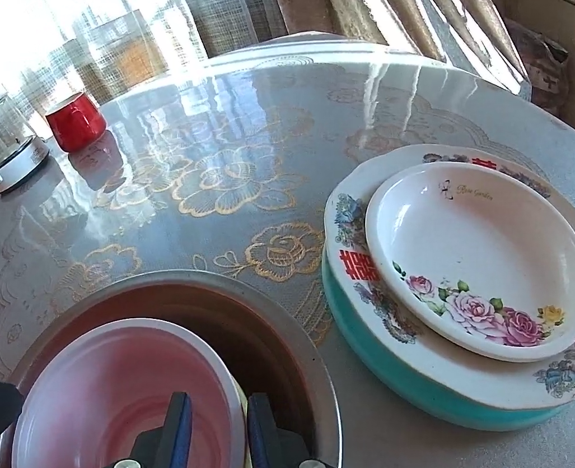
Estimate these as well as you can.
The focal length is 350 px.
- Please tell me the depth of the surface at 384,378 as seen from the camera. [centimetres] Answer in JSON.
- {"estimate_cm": 15.2}
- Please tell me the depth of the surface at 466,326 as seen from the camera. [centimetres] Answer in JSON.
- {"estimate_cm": 16.2}
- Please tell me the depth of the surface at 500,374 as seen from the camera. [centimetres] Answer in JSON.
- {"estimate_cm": 12.5}
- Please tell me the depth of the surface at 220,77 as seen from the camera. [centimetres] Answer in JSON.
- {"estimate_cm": 59.9}
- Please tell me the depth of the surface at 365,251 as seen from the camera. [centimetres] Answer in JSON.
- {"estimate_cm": 19.0}
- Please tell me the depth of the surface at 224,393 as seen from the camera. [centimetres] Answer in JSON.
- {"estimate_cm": 10.8}
